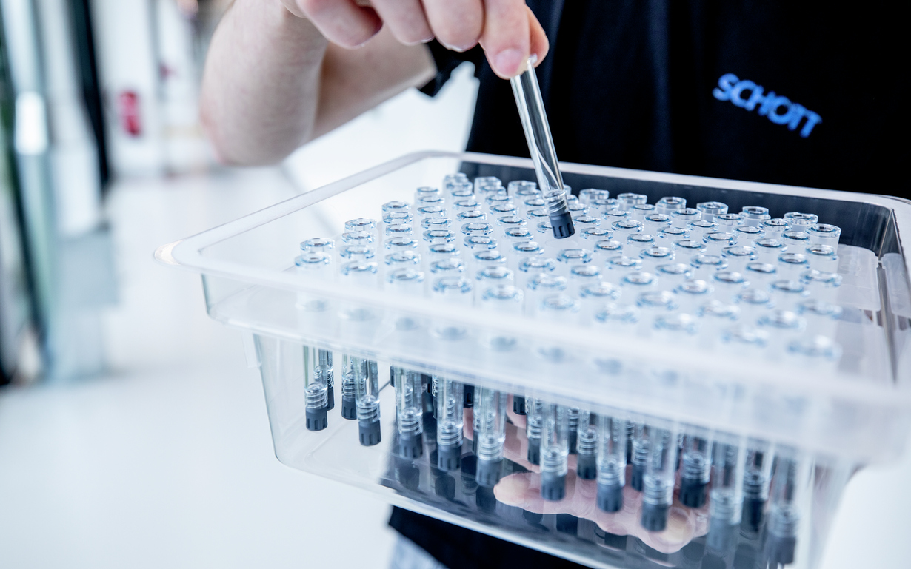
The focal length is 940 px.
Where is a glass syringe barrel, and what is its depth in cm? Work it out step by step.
Position in the image: (542, 149)
Opposite edges: (529, 59), (564, 237)
Size in the image = √((564 - 529)² + (237 - 59)²) = 181 px
Actual size ≈ 6.4 cm
Distance from the camera = focal length × actual size / size in the image = 940 × 6.4 / 181 = 33.2 cm
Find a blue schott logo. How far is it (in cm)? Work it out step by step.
Position in the image: (765, 103)
Opposite edges: (718, 83), (815, 125)
Size in the image = √((815 - 718)² + (125 - 83)²) = 106 px
Actual size ≈ 4.9 cm
Distance from the camera = focal length × actual size / size in the image = 940 × 4.9 / 106 = 43.5 cm
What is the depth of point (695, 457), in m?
0.290
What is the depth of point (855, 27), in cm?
41.5
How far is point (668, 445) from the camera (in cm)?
28.6
